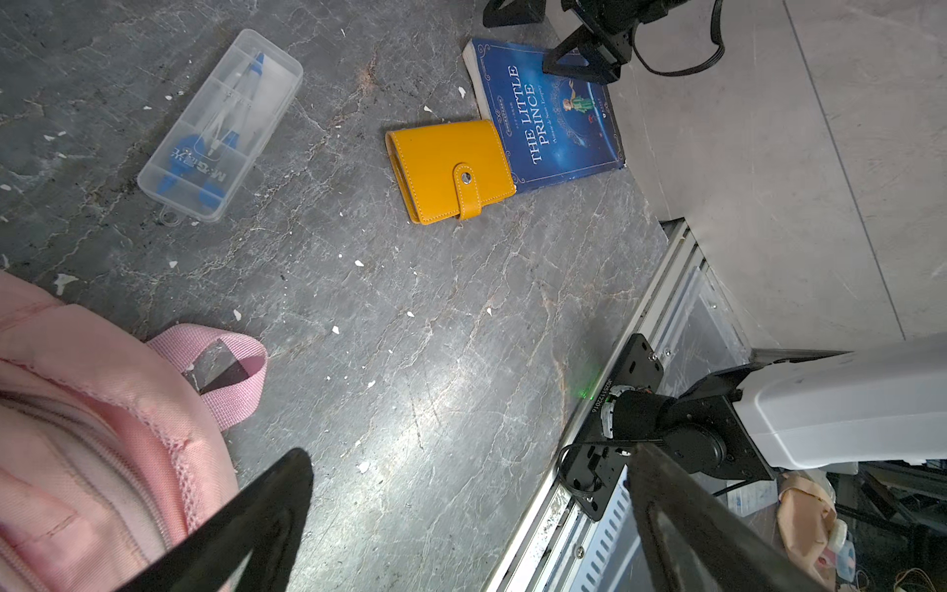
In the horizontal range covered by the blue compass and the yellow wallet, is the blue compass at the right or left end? left
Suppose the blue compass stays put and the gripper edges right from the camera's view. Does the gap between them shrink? no
